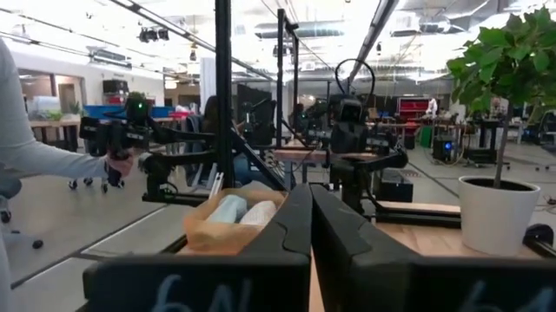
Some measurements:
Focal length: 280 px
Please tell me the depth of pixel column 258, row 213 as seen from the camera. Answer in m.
0.642 m
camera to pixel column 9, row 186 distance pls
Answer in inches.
84.1 in
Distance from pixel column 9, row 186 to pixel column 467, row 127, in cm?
607.8 cm
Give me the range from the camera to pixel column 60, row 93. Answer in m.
4.266 m
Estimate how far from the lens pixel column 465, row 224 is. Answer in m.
0.578 m
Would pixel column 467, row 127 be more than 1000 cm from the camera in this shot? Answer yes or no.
No
